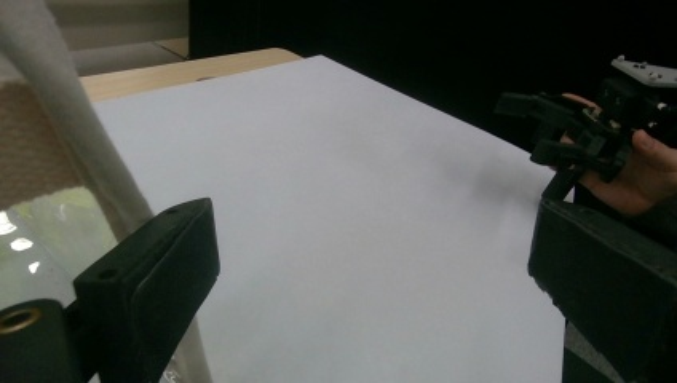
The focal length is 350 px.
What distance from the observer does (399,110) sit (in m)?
0.559

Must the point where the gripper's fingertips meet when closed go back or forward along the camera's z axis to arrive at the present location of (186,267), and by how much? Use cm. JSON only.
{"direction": "back", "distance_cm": 3.9}

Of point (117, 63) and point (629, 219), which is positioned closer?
point (629, 219)

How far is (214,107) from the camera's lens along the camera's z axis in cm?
42.2

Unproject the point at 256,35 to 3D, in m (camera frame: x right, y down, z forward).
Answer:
(-0.329, -0.627, 1.391)

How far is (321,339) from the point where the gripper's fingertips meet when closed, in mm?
148

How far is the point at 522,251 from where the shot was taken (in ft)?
1.171

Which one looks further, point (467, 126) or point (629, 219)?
point (467, 126)

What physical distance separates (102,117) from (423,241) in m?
0.345

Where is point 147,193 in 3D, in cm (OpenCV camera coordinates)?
(-15.8, 0.2, 28.6)

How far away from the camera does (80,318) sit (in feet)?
0.186

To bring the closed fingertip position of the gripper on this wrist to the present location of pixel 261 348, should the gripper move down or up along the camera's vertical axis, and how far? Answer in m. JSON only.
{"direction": "down", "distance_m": 0.090}

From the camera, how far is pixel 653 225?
1.211 feet

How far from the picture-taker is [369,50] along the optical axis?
1.084m

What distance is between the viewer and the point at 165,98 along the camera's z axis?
1.343 ft

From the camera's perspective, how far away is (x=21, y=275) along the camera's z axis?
20.8 cm

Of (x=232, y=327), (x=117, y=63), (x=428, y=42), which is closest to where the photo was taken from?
(x=232, y=327)

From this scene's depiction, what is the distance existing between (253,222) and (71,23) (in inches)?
55.92

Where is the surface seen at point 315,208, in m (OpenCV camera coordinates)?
(-0.021, 0.016, 0.326)

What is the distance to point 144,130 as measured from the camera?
0.352 meters

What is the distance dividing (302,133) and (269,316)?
0.830 ft

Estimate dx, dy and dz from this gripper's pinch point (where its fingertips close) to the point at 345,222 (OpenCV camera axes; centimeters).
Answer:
(-0.3, 2.3, 21.0)

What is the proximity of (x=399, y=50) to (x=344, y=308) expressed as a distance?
36.72 inches

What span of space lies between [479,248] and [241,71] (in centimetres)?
46.5

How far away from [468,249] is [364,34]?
0.925 metres

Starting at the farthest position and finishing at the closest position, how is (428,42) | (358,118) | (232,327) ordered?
(428,42) → (358,118) → (232,327)

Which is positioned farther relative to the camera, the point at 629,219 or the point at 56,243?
the point at 629,219
